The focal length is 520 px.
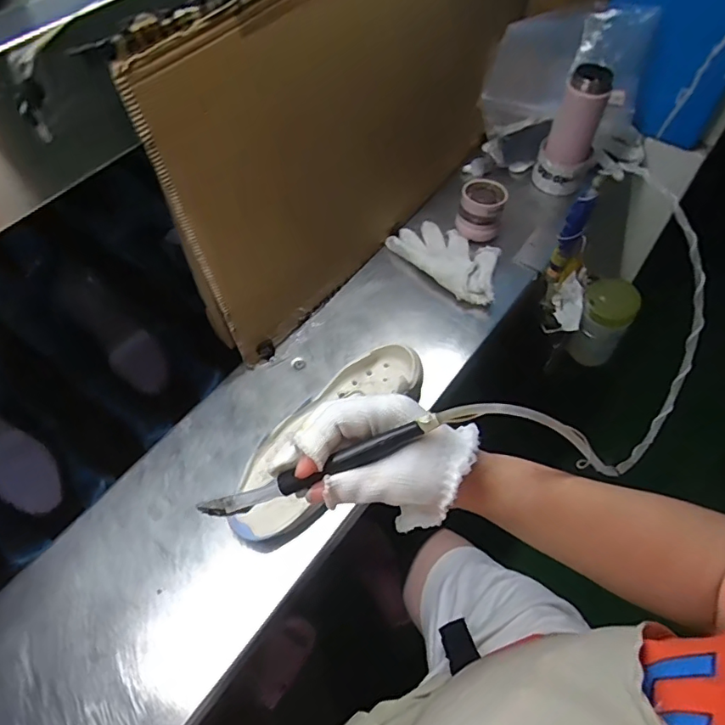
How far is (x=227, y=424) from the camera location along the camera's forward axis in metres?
0.640

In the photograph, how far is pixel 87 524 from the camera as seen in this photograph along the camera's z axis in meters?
0.577

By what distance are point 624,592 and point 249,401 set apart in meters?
0.462

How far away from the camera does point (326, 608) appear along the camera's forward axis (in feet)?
3.846

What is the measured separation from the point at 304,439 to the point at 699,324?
0.429 meters

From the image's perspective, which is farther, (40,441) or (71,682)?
(40,441)

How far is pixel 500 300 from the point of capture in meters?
0.761

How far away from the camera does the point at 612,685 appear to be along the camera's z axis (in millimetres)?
236

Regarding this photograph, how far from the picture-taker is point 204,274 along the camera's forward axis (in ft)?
1.774

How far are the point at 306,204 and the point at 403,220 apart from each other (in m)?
0.165

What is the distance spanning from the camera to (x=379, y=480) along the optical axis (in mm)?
328

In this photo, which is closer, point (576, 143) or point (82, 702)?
point (82, 702)

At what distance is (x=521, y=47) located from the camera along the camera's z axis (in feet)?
2.773

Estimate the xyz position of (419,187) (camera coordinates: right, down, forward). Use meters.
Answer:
(0.093, -0.284, 0.843)

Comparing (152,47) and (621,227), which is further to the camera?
(621,227)

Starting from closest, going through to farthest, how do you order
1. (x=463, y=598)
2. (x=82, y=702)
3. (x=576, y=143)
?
(x=82, y=702)
(x=463, y=598)
(x=576, y=143)

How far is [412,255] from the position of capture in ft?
2.555

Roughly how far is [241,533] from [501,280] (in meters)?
0.502

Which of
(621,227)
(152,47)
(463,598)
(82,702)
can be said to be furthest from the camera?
(621,227)

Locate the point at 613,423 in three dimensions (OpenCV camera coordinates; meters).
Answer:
(0.465, 0.113, 0.967)

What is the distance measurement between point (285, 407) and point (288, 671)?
705 mm

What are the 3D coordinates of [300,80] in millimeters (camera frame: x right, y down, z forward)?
(-82, -376, 695)

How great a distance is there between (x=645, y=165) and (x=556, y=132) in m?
0.274
